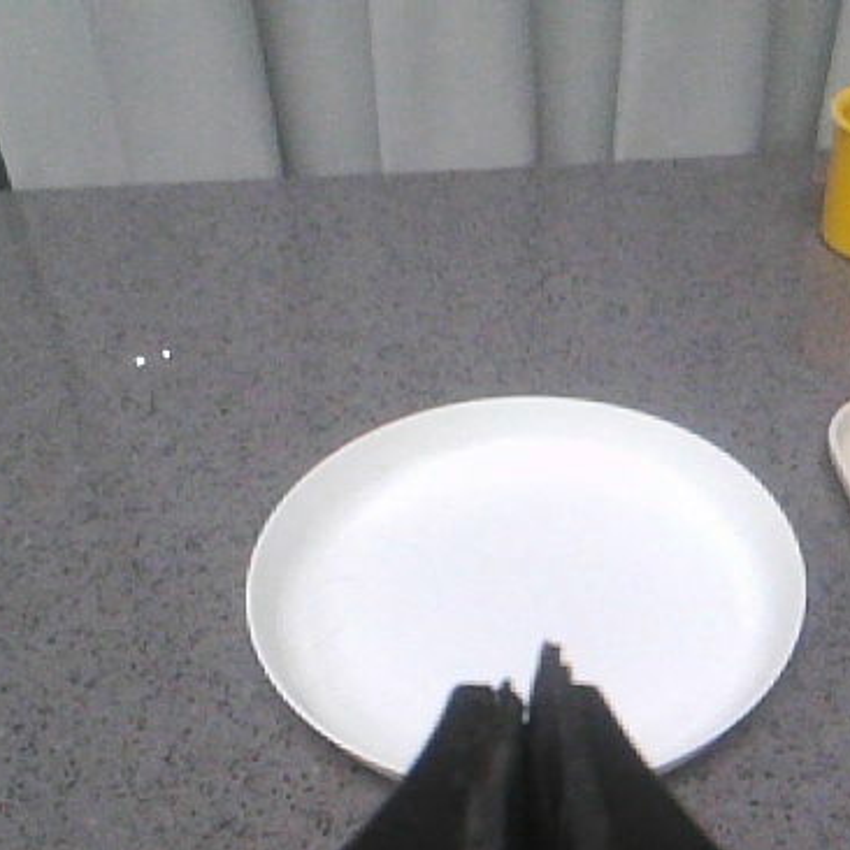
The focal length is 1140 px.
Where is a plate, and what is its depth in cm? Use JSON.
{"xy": [479, 532], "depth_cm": 42.4}
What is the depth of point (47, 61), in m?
0.596
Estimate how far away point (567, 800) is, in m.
0.094
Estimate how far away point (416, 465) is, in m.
0.445
